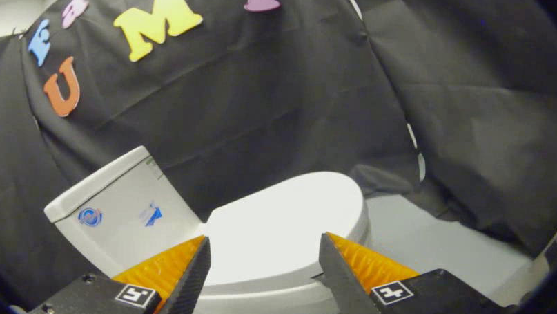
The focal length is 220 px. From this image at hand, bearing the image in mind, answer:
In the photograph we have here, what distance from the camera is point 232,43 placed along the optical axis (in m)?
0.85

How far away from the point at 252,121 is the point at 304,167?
15.40 inches

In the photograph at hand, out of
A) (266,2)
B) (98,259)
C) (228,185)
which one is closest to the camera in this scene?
(98,259)

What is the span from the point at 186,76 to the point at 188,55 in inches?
4.45

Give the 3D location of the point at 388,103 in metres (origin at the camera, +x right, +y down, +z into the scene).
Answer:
(0.483, -0.261, 0.854)

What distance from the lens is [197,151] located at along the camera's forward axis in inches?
41.75

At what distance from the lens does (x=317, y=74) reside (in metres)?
0.94

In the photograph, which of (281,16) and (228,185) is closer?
(281,16)

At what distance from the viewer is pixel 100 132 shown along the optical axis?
92.0 cm

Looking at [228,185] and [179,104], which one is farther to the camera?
[228,185]

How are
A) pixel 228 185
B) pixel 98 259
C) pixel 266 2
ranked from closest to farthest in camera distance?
pixel 98 259 < pixel 266 2 < pixel 228 185

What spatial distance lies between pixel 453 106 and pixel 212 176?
112.8 cm

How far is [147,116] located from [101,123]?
0.31 meters

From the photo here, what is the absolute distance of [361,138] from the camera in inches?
41.04

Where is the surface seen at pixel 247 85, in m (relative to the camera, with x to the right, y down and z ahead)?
(-0.138, -0.370, 0.952)

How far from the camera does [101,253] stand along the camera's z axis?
0.966ft

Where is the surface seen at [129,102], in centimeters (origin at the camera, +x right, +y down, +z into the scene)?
(-73.8, -30.6, 89.1)

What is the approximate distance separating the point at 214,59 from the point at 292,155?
658mm

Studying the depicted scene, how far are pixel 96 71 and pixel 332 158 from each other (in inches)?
54.28

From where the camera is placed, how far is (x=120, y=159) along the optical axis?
0.47 m

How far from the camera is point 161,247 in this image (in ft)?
1.53

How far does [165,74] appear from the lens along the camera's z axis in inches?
33.99

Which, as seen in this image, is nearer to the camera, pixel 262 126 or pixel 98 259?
pixel 98 259
